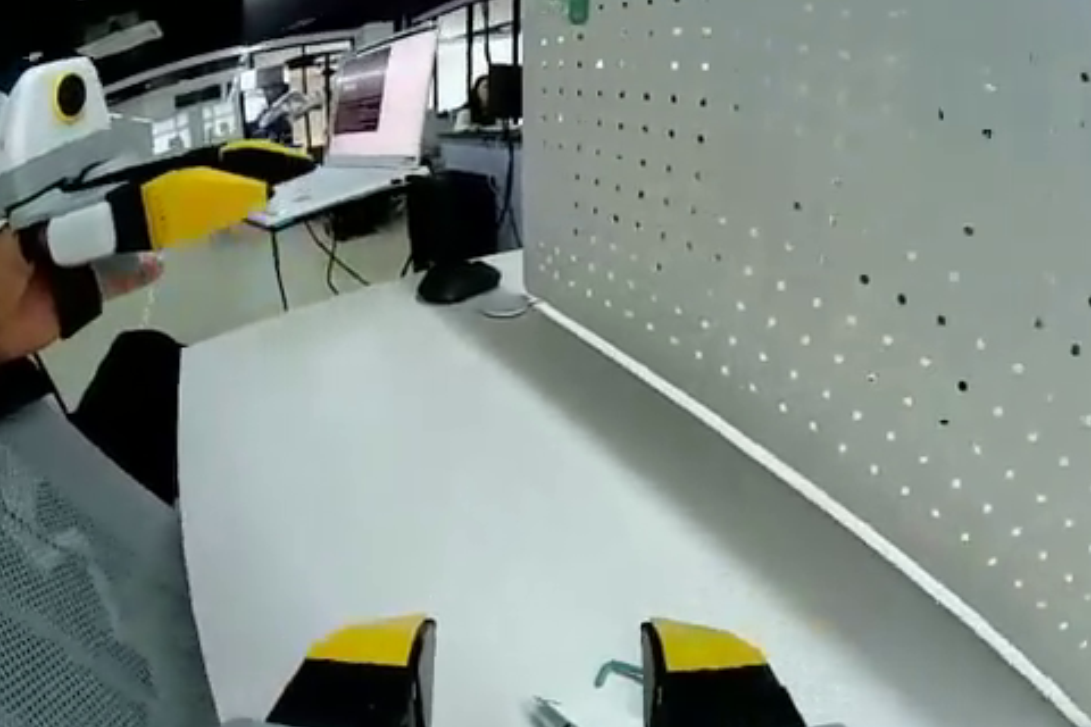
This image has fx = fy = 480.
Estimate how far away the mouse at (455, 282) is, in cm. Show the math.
Actual span ≈ 9.3 cm
Edge pixels: (418, 287), (497, 278)
Span in pixels = √((497 − 418)² + (287 − 278)²) = 80 px
Distance from the camera = focal length × actual span ÷ span in pixels = 480 × 9.3 ÷ 80 = 55.8 cm
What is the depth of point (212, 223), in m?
0.136
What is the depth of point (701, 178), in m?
0.282
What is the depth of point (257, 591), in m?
0.226
